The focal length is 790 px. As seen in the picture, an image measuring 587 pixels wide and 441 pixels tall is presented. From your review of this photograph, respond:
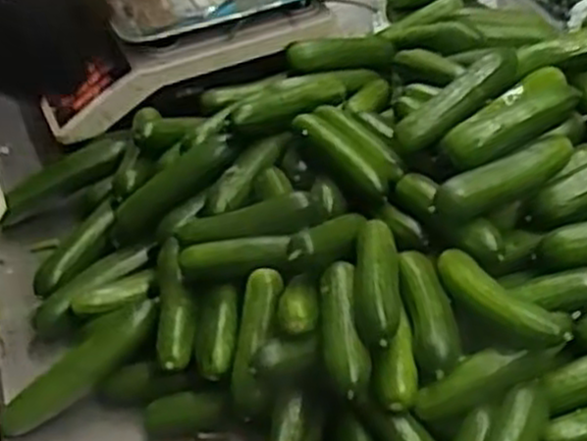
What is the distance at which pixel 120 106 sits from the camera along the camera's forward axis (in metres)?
0.814

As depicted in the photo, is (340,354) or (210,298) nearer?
(340,354)

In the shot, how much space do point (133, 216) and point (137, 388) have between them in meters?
0.166

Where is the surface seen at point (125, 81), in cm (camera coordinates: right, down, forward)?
(-16.1, -13.5, 80.9)

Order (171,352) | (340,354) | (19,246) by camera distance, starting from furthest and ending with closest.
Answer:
(19,246), (171,352), (340,354)

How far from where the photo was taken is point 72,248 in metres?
0.716

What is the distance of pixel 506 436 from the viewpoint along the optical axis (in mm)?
454

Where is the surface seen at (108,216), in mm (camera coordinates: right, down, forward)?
(-161, -2, 729)

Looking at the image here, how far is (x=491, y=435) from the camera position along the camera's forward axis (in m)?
0.465

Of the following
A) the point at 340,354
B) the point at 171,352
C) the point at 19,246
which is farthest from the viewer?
the point at 19,246

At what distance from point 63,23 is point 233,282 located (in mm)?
306

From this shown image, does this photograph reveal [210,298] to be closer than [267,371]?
No

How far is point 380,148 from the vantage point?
0.639 m

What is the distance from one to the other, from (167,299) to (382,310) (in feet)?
0.619

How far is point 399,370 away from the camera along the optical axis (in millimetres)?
497

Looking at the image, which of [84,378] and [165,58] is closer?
[84,378]

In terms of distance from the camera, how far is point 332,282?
54.5 cm

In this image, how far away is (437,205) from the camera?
546 millimetres

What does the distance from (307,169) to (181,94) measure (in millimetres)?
208

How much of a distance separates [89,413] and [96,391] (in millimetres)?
18

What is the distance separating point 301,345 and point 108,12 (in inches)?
14.49

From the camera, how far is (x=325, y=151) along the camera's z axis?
0.648m

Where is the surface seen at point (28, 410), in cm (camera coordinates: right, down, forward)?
(-19.4, 14.2, 61.2)
